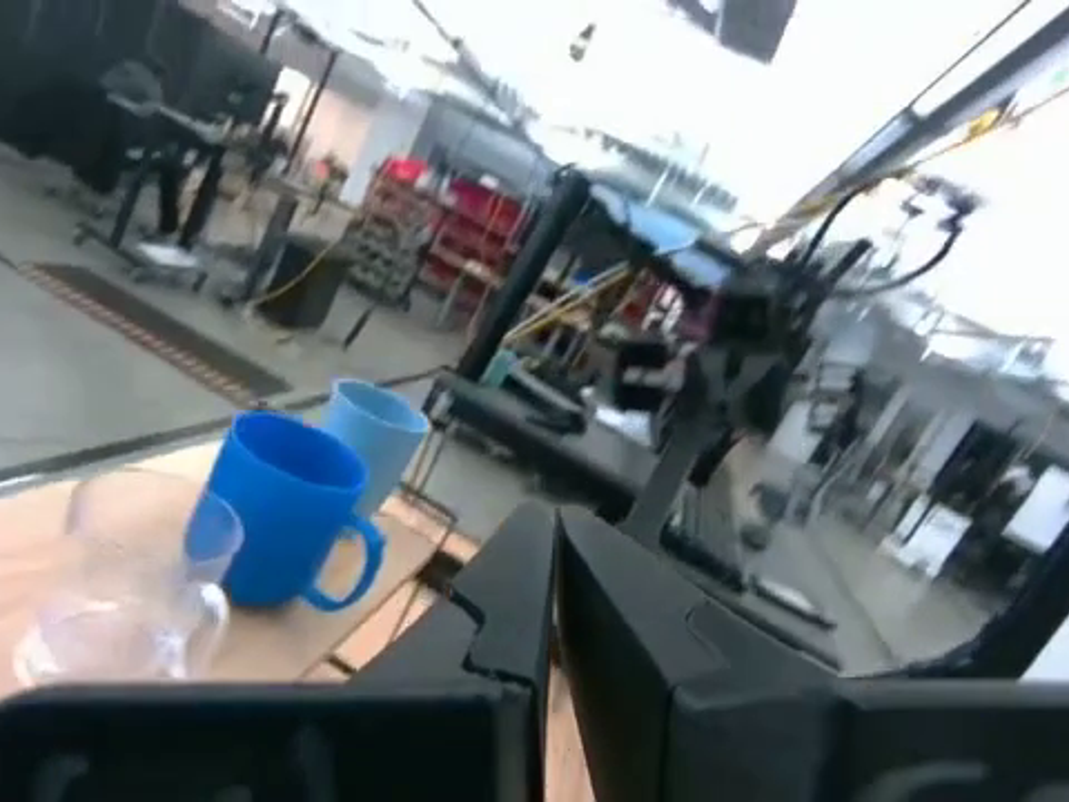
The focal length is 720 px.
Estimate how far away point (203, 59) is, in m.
3.62
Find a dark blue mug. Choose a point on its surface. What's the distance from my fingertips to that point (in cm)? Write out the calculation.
Where the fingertips would meet: at (554, 533), depth ≈ 11.0 cm
Dark blue mug: at (290, 477), depth ≈ 37.4 cm
Ahead = object depth - fingertip depth = 37.4 - 11.0 = 26.4 cm
Right of the fingertips ≈ -11.2 cm
Down from the fingertips ≈ 1.7 cm
Total distance = sqrt(ahead^2 + right^2 + down^2) = sqrt(26.4^2 + (-11.2)^2 + 1.7^2) = 28.7 cm
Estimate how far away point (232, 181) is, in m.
3.82
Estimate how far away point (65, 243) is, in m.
2.86
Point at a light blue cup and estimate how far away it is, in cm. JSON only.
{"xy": [375, 422], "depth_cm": 49.7}
